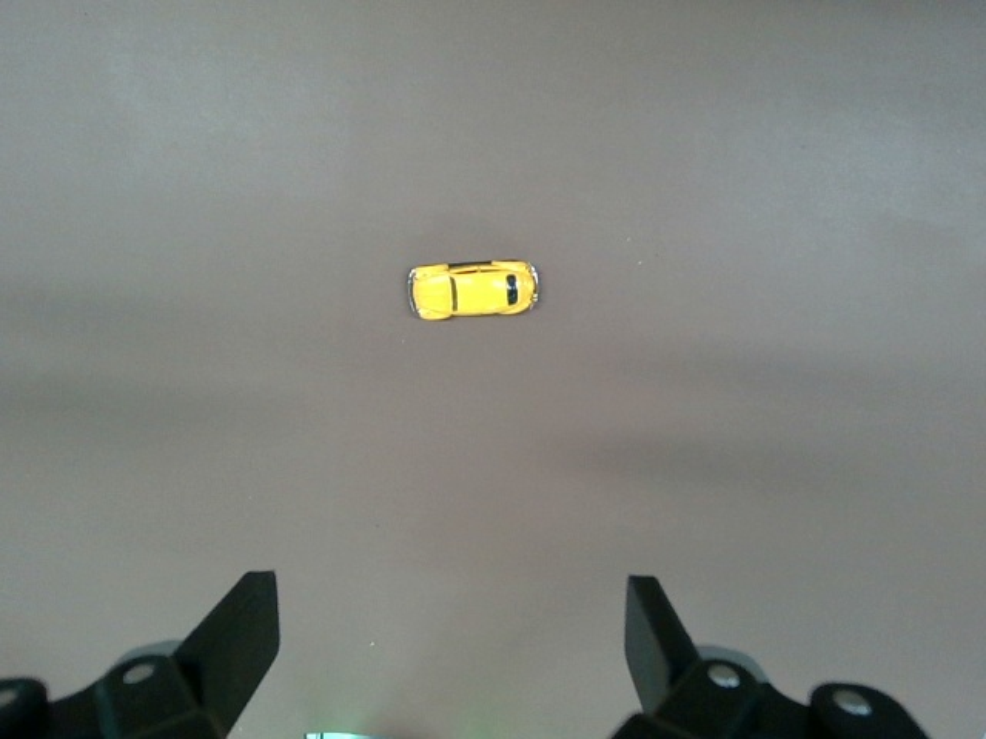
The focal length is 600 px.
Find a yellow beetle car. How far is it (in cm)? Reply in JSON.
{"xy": [464, 288], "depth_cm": 49.8}
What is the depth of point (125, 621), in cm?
62.4
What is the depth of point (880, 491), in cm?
58.5
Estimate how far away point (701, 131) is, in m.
0.498
